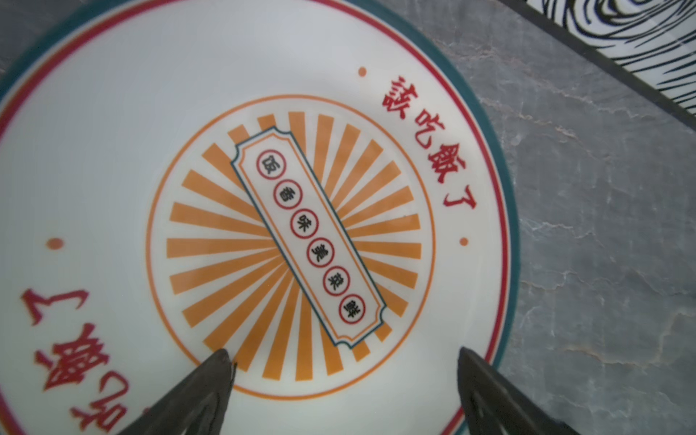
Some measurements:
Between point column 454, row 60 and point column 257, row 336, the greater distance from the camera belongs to point column 454, row 60.
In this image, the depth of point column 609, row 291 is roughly 15 centimeters.
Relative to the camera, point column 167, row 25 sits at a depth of 9 centimeters.
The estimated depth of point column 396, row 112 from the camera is 12 centimeters.
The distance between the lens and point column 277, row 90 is 11 centimeters.
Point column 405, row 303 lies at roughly 12 centimeters from the camera.
